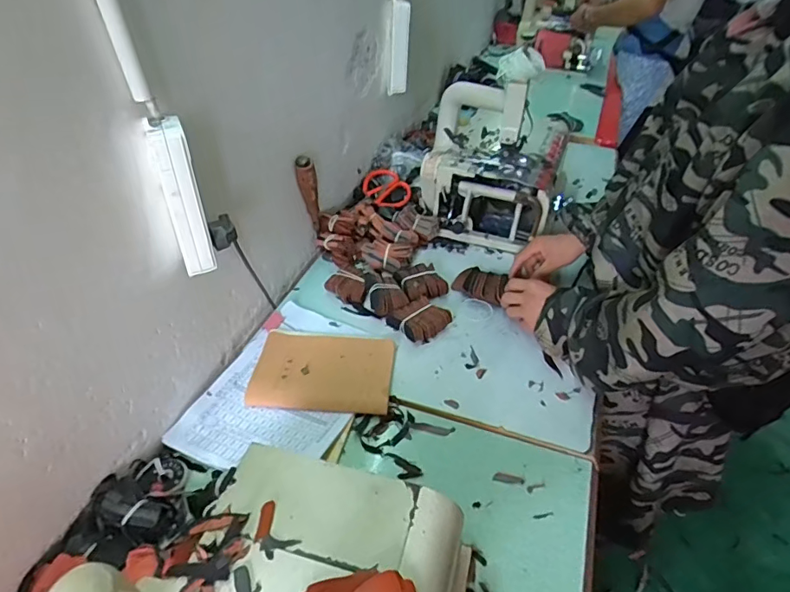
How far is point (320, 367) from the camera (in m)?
0.727
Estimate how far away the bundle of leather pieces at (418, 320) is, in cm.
80.7
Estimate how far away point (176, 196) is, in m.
0.521
